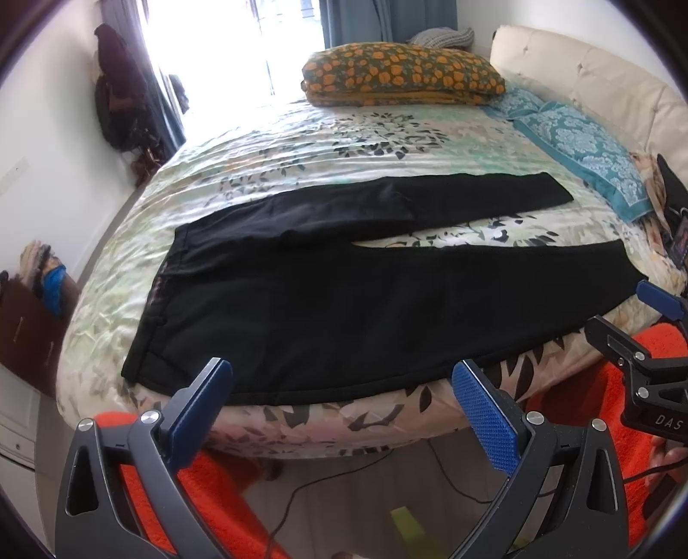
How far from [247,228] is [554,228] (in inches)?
23.13

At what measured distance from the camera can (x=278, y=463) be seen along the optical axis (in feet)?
1.863

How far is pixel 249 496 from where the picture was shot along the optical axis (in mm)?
523

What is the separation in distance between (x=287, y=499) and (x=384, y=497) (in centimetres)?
25.3

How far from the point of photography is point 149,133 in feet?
5.351

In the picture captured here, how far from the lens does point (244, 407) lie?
0.841 ft

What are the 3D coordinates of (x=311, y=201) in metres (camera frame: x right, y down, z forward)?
(-0.057, -0.159, 0.491)

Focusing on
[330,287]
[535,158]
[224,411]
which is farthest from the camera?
[535,158]

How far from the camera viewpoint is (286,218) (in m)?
0.440

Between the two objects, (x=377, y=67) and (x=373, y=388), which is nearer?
(x=373, y=388)

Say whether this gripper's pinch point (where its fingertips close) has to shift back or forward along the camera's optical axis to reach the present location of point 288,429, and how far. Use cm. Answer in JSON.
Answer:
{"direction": "forward", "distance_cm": 12.1}

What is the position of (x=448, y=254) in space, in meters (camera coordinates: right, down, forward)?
(0.156, -0.044, 0.360)

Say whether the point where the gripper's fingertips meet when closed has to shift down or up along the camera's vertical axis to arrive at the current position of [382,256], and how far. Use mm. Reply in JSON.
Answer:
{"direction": "up", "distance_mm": 74}

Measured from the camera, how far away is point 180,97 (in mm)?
2060

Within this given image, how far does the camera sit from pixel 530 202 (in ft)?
1.494

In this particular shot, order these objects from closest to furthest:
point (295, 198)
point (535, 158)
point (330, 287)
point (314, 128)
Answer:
1. point (330, 287)
2. point (295, 198)
3. point (535, 158)
4. point (314, 128)

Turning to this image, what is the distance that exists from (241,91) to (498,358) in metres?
3.481

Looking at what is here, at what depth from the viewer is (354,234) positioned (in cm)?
40.4

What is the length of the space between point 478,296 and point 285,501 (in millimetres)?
677

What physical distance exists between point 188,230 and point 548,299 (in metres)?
0.659

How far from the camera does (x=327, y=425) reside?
0.825 ft

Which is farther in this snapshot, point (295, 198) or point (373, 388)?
point (295, 198)

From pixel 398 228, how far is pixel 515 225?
0.235m

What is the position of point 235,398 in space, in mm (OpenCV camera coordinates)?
(-115, 124, 255)

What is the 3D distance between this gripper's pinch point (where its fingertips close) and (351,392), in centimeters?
14.9

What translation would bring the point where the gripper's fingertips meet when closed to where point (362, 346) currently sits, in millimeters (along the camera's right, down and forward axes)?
(24, 34, 157)

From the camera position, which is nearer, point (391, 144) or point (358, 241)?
point (358, 241)
